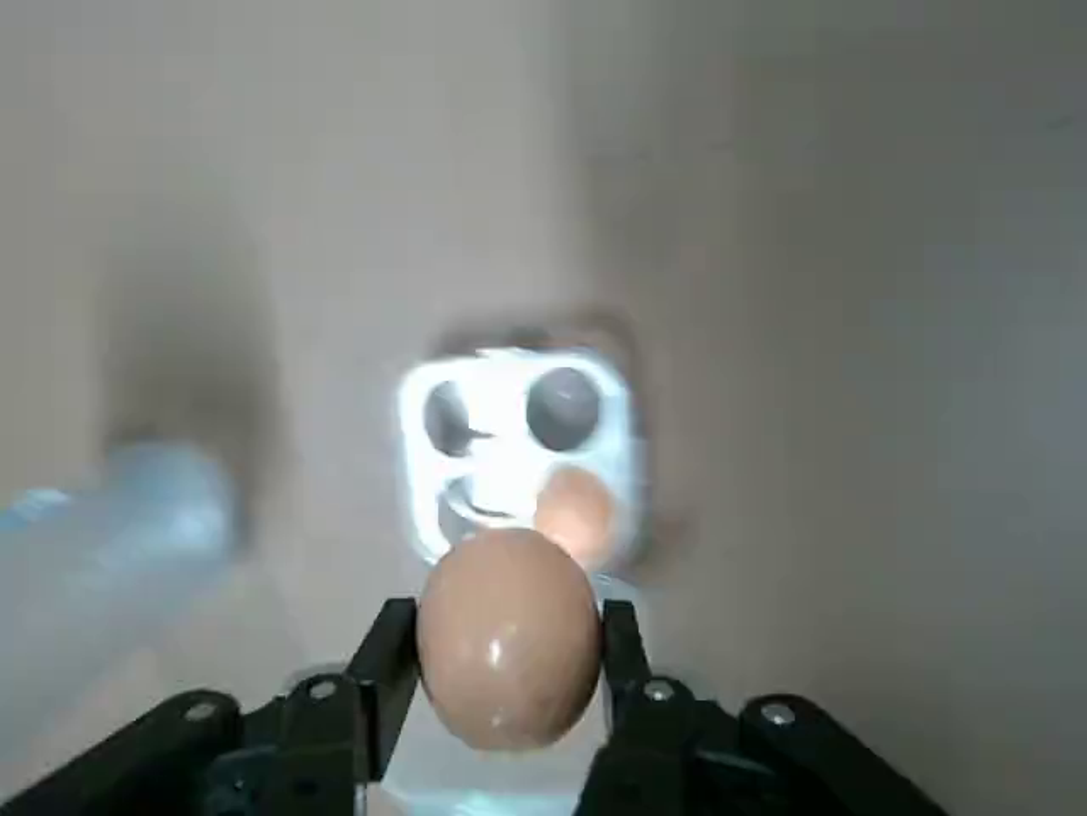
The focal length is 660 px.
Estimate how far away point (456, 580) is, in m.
0.141
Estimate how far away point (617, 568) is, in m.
0.337
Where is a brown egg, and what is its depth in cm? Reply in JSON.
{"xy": [506, 655], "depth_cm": 13.0}
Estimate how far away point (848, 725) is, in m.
0.348
